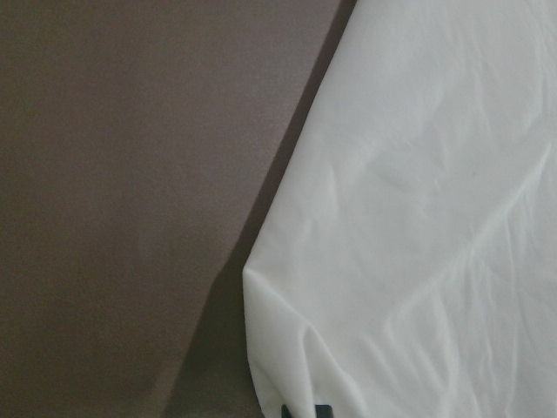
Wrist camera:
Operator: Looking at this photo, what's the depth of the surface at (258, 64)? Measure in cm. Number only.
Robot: 17.6
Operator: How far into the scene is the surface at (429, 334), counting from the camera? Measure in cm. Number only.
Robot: 22.4
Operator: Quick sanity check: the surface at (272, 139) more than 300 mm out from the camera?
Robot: nope
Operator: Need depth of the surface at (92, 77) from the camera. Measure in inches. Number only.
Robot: 5.4
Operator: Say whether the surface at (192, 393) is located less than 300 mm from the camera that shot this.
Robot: yep
